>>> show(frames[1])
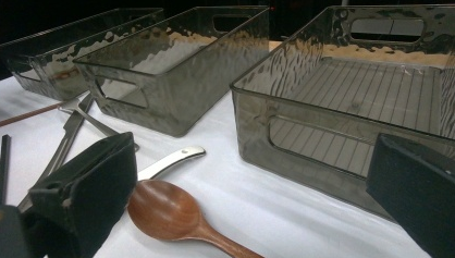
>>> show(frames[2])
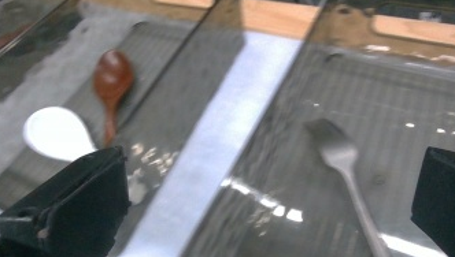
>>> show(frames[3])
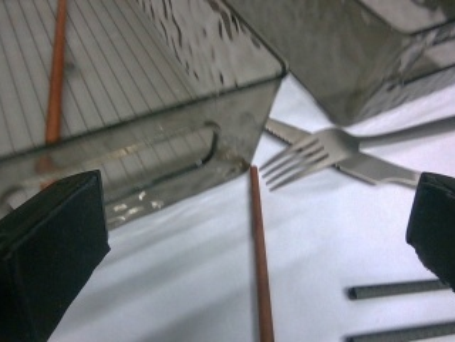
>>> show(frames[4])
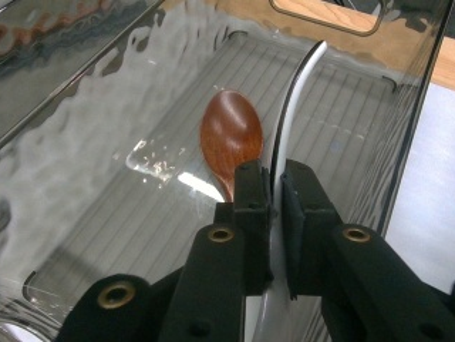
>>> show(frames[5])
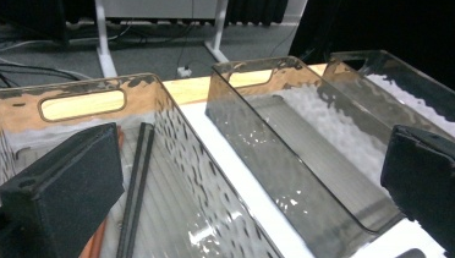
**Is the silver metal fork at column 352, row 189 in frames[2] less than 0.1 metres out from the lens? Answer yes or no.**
no

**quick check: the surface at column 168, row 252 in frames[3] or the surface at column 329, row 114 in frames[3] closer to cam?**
surface at column 168, row 252 in frames[3]

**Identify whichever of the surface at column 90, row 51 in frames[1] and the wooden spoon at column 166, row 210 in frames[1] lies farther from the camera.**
surface at column 90, row 51 in frames[1]

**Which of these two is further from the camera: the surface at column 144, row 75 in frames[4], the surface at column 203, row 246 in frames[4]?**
surface at column 144, row 75 in frames[4]

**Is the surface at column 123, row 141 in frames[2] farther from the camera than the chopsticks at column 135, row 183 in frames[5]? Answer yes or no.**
no

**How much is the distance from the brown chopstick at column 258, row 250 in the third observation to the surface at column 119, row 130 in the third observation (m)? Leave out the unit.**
0.098

